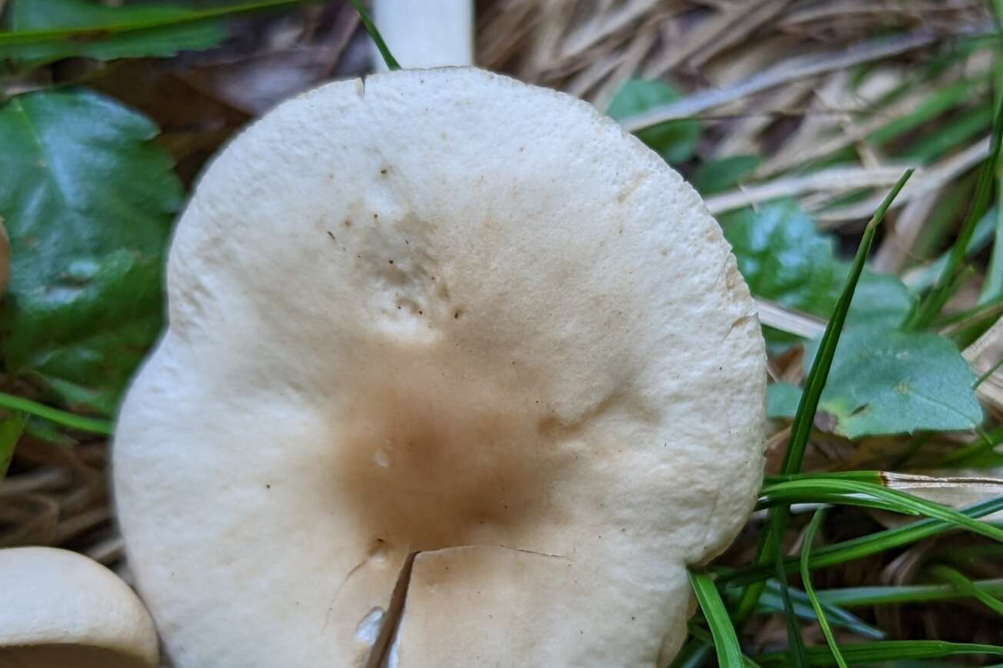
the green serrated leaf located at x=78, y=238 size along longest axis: 0.03 m.
